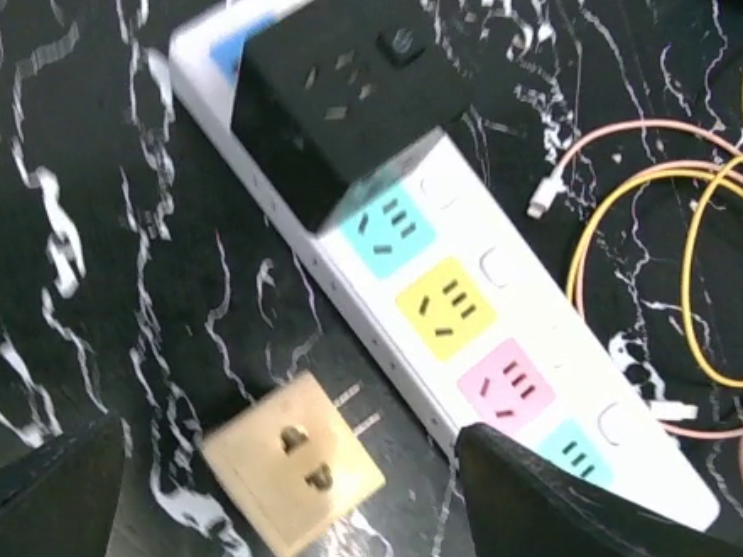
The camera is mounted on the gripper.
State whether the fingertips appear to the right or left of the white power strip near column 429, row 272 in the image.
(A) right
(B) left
B
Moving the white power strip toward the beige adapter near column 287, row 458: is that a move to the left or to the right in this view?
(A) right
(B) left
B
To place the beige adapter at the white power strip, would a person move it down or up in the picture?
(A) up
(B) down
A
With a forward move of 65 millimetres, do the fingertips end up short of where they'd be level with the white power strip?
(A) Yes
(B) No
A
